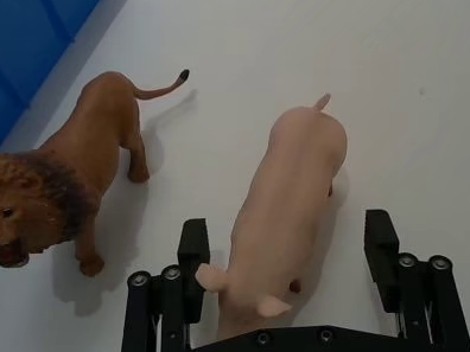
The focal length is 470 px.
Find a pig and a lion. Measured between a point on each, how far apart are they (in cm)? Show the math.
Pig: at (283, 183), depth: about 16.1 cm
Lion: at (56, 178), depth: about 14.2 cm
Difference in the image plane: about 7.0 cm
Depth difference = 16.1 - 14.2 = 1.9 cm
Straight-line distance = sqrt(difference in the image plane^2 + depth difference^2) = sqrt(7.0^2 + 1.9^2) = 7.3 cm
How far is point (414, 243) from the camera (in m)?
0.19
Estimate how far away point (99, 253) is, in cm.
18.8
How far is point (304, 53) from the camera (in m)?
0.26
